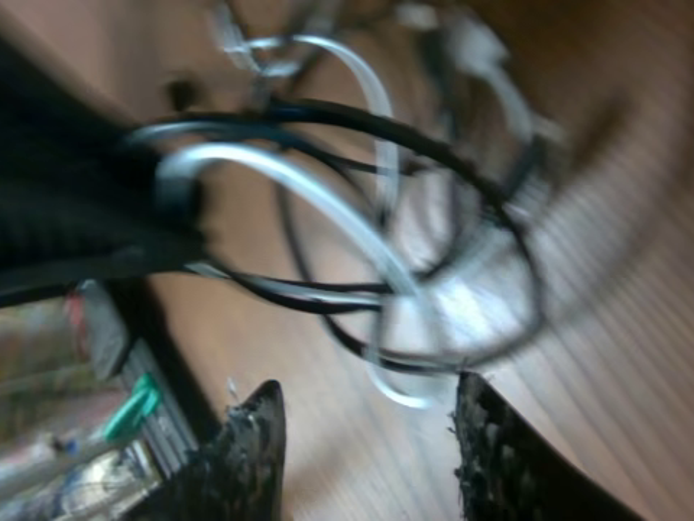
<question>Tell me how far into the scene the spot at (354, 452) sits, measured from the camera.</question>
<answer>248 mm.</answer>
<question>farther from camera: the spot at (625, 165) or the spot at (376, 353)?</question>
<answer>The spot at (376, 353).</answer>
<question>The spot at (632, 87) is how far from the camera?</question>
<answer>142 mm.</answer>
